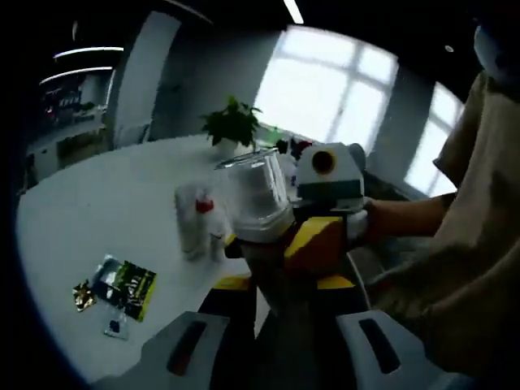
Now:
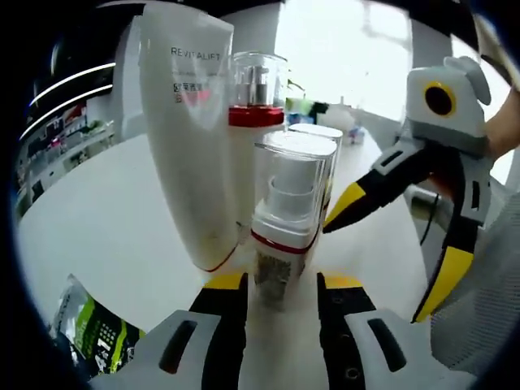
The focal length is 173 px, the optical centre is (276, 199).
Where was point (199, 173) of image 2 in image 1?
[188, 225]
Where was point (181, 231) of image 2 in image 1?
[180, 238]
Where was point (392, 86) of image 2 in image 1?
[362, 126]
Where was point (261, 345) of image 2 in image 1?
[198, 281]
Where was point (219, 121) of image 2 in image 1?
[193, 212]
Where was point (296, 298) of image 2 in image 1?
[214, 269]
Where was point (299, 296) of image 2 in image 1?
[215, 268]
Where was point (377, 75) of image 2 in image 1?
[350, 115]
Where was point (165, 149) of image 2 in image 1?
[181, 221]
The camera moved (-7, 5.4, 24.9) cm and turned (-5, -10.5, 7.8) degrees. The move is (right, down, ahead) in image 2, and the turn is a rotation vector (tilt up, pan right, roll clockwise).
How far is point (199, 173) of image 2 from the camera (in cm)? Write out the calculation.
In image 1: (188, 225)
Lens distortion: too large to triangulate
Depth: about 7.5 cm
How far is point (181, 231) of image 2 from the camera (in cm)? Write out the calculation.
In image 1: (180, 238)
Lens distortion: too large to triangulate
Depth: about 8.5 cm
